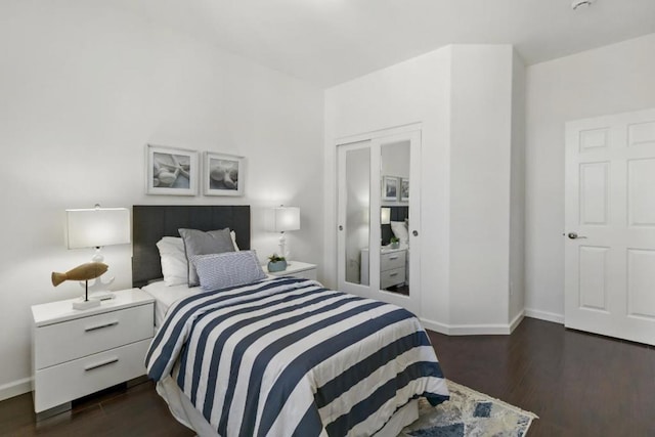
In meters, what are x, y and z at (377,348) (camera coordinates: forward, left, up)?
(1.59, -0.24, -0.63)

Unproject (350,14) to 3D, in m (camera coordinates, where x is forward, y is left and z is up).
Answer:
(2.72, -0.19, 1.70)

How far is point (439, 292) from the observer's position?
332cm

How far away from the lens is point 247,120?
3.50 m

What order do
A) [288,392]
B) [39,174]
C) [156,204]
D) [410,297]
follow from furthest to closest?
[410,297] > [156,204] > [39,174] > [288,392]

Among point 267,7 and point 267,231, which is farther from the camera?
point 267,231

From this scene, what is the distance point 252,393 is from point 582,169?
3.67 metres

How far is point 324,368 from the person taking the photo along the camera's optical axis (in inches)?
53.1

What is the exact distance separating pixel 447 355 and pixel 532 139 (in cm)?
258

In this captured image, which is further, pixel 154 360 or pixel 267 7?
pixel 267 7

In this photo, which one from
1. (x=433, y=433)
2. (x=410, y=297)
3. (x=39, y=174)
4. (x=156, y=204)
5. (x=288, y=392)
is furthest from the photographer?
(x=410, y=297)

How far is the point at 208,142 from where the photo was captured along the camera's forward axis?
3.17 m

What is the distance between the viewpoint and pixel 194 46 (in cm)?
305

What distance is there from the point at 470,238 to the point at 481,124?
113cm

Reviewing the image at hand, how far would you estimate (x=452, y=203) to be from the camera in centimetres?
322

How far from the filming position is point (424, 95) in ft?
11.2

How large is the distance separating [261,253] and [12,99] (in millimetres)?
2326

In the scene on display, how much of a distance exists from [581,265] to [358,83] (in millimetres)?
3147

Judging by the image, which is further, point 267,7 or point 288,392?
point 267,7

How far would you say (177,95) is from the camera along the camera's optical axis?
2.94 m

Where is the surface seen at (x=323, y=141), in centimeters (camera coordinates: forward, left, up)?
(439, 5, 103)

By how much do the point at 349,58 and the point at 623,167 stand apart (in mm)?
2872

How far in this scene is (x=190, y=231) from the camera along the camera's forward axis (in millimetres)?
2754
